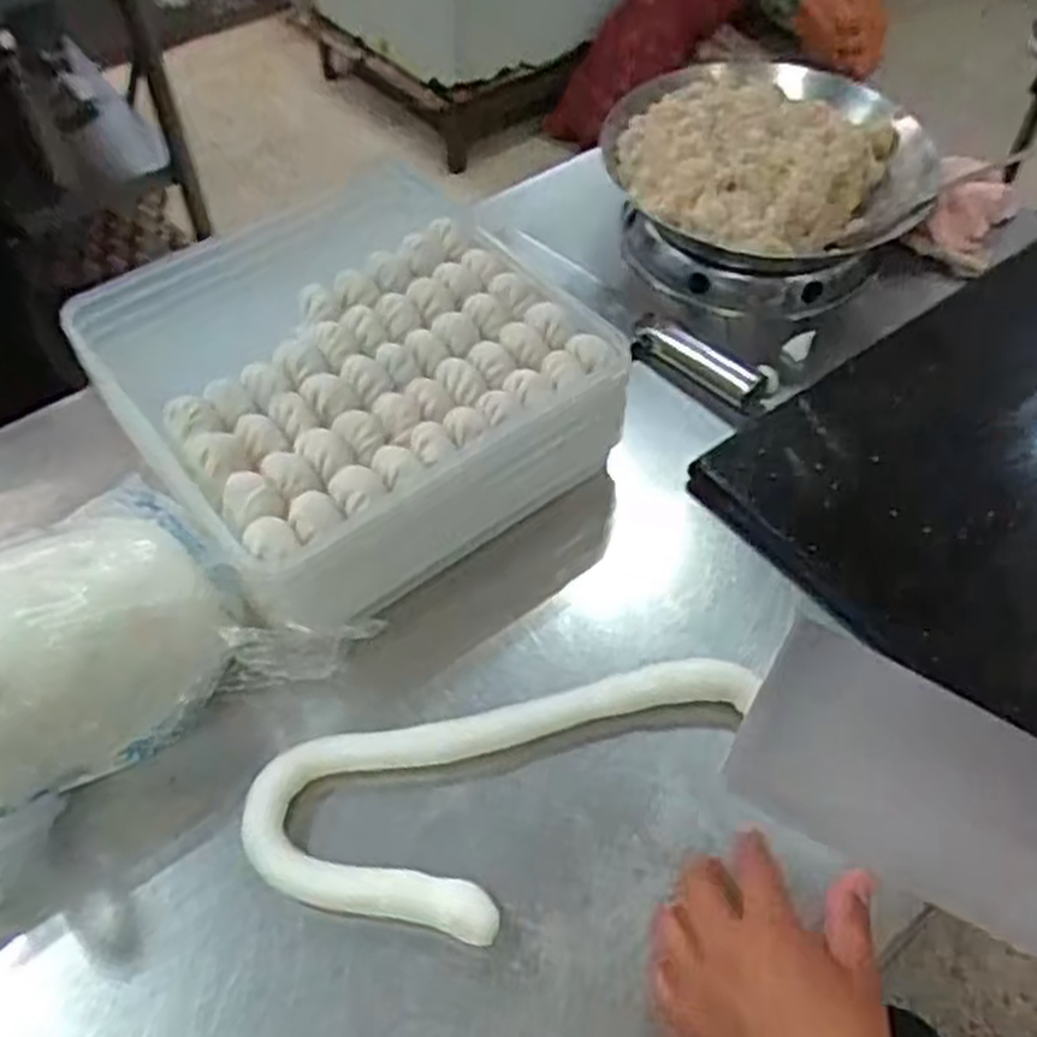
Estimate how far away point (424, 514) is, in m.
0.637
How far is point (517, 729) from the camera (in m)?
0.542
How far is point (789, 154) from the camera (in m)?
0.818
